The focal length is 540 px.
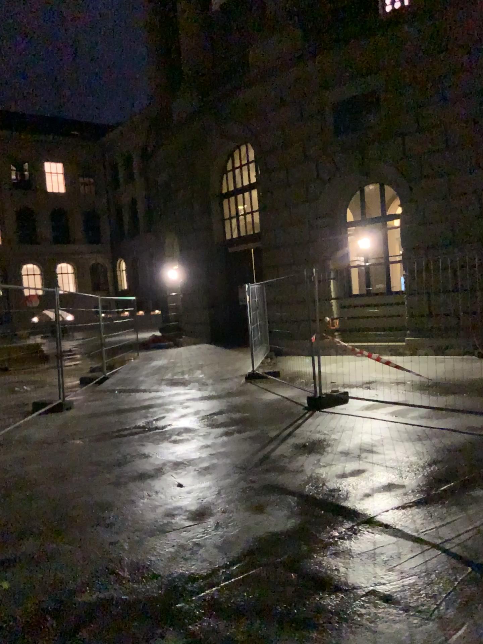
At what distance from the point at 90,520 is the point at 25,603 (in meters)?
1.06

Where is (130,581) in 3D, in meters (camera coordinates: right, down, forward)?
(-0.61, 1.48, 2.98)

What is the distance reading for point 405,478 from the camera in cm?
439

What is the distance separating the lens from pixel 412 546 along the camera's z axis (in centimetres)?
323

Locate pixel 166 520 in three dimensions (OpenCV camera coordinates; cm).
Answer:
(-53, 145, 379)

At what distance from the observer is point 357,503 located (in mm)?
3934

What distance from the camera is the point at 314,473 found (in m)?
4.66

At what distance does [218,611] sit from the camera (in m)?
2.67

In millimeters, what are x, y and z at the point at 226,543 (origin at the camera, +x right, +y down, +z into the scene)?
(-88, 1441, 3385)

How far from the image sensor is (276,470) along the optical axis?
4781 mm

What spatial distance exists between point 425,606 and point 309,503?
1.45 m

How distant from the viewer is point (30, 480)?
4891mm

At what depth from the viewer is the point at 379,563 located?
3023mm

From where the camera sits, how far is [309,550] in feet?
10.6
